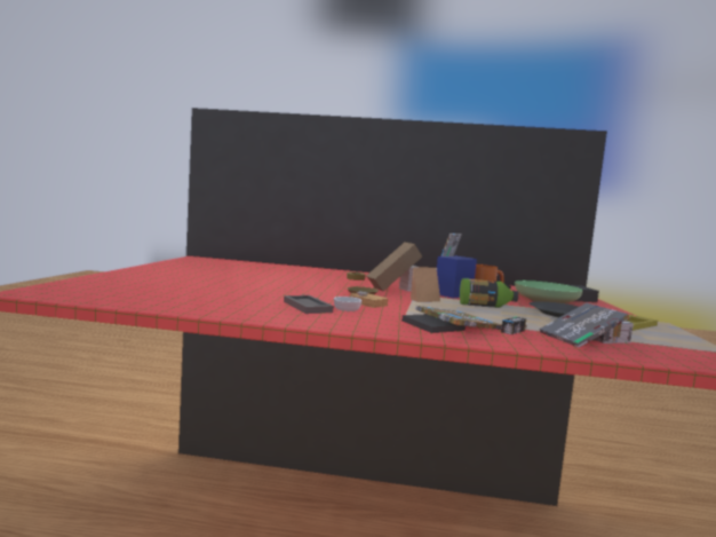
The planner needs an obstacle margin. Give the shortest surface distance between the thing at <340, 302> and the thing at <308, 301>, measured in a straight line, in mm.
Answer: 20 mm.
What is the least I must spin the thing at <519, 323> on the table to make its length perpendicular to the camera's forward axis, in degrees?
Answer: 46°.
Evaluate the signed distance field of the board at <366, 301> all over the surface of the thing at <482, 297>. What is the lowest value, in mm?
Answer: 207 mm.
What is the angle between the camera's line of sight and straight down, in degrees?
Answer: 83°.
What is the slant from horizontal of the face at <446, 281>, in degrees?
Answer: 90°.
